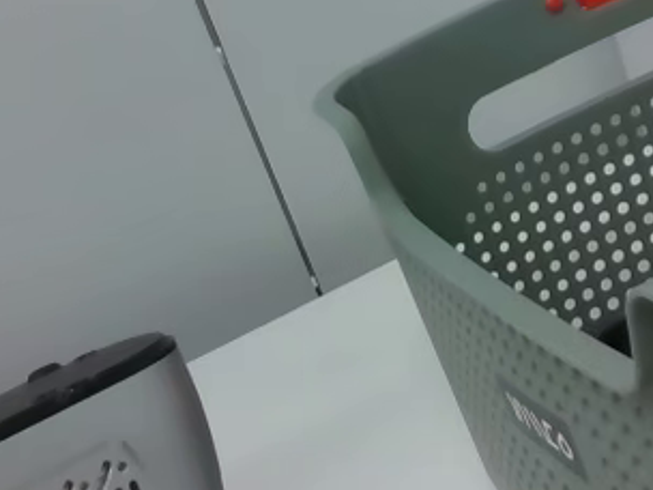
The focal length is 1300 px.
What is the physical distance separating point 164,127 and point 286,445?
0.275 metres

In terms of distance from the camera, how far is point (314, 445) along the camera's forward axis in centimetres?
67.4

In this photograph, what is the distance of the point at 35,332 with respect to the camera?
90.2 centimetres

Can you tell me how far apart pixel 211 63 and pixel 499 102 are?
206 mm

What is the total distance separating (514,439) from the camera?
47.5 centimetres

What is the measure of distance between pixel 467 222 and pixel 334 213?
325 mm

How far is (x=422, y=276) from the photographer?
499 mm

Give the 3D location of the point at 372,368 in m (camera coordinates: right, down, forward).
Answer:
(0.025, 0.068, 0.724)

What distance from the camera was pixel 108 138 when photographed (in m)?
0.865

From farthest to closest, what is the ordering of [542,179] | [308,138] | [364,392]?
[308,138], [364,392], [542,179]

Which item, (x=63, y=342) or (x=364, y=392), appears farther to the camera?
(x=63, y=342)

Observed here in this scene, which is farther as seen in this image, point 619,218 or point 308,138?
point 308,138

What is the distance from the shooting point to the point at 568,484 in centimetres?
43.0

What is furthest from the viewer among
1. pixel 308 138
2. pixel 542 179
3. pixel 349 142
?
pixel 308 138

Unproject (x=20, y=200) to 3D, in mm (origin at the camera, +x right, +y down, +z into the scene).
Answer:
(-206, -30, 870)

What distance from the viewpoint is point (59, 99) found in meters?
0.851

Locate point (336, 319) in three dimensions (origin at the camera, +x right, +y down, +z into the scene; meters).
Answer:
(0.006, 0.045, 0.799)

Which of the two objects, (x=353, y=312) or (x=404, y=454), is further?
(x=353, y=312)

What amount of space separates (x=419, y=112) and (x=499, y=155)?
1.86 inches

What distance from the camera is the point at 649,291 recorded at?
11.23 inches

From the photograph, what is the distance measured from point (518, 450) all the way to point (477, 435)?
0.076m

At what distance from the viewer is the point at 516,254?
0.604 meters

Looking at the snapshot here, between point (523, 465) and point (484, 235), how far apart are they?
0.466 feet
